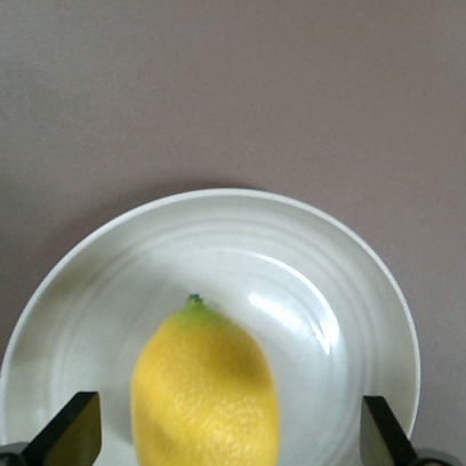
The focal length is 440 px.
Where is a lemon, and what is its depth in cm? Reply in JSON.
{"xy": [203, 393], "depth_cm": 16.8}
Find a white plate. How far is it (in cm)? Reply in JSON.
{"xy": [267, 258], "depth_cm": 22.1}
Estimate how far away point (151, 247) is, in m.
0.20
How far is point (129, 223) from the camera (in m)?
0.19
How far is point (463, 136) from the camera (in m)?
0.25
